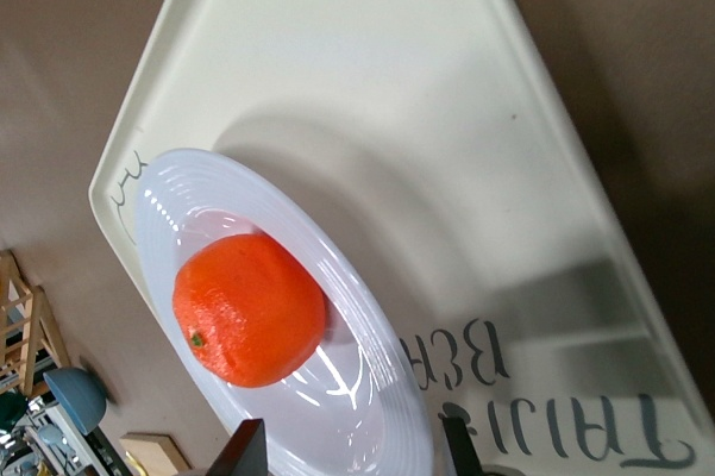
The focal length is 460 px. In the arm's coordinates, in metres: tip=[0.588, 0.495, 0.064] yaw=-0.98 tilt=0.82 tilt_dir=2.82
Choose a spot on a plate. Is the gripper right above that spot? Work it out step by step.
Plate: at (350, 445)
Spot straight below the gripper: (397, 393)
Gap right in the image ≈ -0.046 m
Gap up in the image ≈ -0.092 m
Image right, in the arm's axes = (cos(yaw), sin(yaw)) = (cos(-0.98), sin(-0.98)) = (0.557, -0.830)
Image up, in the arm's axes = (-sin(yaw), cos(yaw)) = (0.830, 0.557)
Move = gap right × image right + gap up × image up = -0.046 × (0.557, -0.830) + (-0.092) × (0.830, 0.557) = (-0.102, -0.013) m
Goal = tip + move = (0.588, 0.495) + (-0.102, -0.013) = (0.486, 0.482) m
Length of the move = √((-0.102)² + (-0.013)²) = 0.103 m
Lined up (within 0.02 m)? 0.103 ≥ 0.02, so no
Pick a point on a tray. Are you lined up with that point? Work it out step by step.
Tray: at (395, 105)
Spot straight below the gripper: (397, 393)
Gap right in the image ≈ -0.029 m
Gap up in the image ≈ 0.099 m
Image right, in the arm's axes = (cos(yaw), sin(yaw)) = (cos(-0.98), sin(-0.98)) = (0.557, -0.830)
Image up, in the arm's axes = (-sin(yaw), cos(yaw)) = (0.830, 0.557)
Move = gap right × image right + gap up × image up = -0.029 × (0.557, -0.830) + 0.099 × (0.830, 0.557) = (0.066, 0.079) m
Goal = tip + move = (0.588, 0.495) + (0.066, 0.079) = (0.654, 0.574) m
Length of the move = √(0.066² + 0.079²) = 0.103 m
Lined up (within 0.02 m)? 0.103 ≥ 0.02, so no
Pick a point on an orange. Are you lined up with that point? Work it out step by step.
Orange: at (246, 305)
Spot straight below the gripper: (397, 393)
Gap right in the image ≈ -0.069 m
Gap up in the image ≈ 0.019 m
Image right, in the arm's axes = (cos(yaw), sin(yaw)) = (cos(-0.98), sin(-0.98)) = (0.557, -0.830)
Image up, in the arm's axes = (-sin(yaw), cos(yaw)) = (0.830, 0.557)
Move = gap right × image right + gap up × image up = -0.069 × (0.557, -0.830) + 0.019 × (0.830, 0.557) = (-0.023, 0.068) m
Goal = tip + move = (0.588, 0.495) + (-0.023, 0.068) = (0.565, 0.563) m
Length of the move = √((-0.023)² + 0.068²) = 0.072 m
Lined up (within 0.02 m)? 0.072 ≥ 0.02, so no
